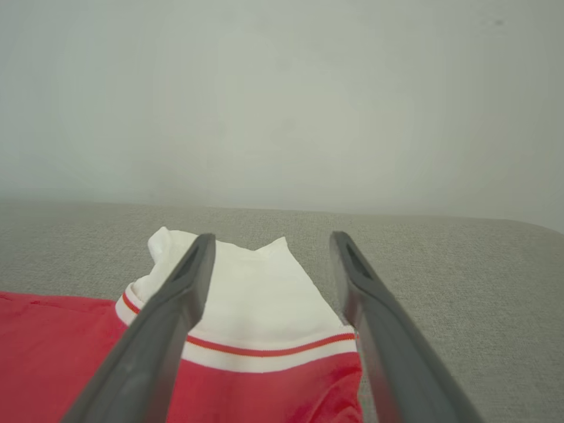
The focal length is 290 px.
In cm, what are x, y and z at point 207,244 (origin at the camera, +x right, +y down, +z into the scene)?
(-2.7, 1.2, 10.2)

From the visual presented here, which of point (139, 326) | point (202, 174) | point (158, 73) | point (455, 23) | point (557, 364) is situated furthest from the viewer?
point (202, 174)

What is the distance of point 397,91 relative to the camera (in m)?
0.40

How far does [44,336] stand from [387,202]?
0.46m

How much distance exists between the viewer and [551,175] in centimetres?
43.5

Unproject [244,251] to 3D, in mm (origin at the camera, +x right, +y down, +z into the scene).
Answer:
(-34, 35, 250)

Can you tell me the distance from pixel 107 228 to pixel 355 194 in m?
0.36

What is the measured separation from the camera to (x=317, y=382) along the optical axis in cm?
14.6

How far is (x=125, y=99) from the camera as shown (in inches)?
17.19

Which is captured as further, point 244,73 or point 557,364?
point 244,73

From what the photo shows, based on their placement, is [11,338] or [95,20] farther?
[95,20]

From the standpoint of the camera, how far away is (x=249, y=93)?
420 mm

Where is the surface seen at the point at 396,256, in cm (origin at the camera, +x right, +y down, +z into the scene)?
(10.6, 4.2, 26.5)

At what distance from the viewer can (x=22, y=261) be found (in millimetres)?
246

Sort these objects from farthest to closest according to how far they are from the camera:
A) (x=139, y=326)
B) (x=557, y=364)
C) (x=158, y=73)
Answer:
1. (x=158, y=73)
2. (x=557, y=364)
3. (x=139, y=326)

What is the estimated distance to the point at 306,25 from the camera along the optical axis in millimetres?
377

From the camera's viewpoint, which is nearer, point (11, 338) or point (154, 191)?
point (11, 338)

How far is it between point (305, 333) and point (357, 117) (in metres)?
0.34

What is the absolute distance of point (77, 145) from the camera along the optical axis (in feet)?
1.57

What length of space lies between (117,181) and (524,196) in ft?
2.23

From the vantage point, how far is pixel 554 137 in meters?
0.41

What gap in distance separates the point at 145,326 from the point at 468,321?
222mm

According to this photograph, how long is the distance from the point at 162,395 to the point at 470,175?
0.51m
